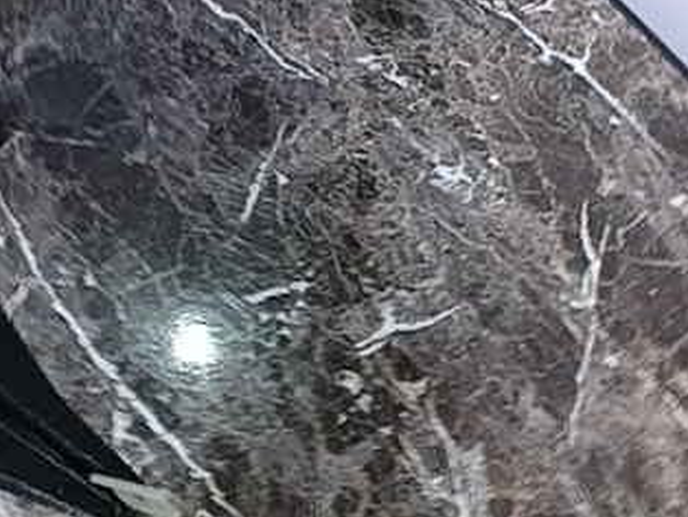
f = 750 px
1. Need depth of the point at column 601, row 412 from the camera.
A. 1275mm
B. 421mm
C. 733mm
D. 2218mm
B. 421mm
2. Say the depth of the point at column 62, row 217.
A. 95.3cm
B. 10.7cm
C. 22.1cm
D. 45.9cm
D. 45.9cm
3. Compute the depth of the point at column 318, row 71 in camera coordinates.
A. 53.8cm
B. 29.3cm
A. 53.8cm
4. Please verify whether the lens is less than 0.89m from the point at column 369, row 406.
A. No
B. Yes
B. Yes
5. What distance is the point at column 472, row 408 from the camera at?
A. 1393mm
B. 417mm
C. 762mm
B. 417mm
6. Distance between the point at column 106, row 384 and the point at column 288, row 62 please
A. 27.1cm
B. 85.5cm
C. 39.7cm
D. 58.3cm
A. 27.1cm
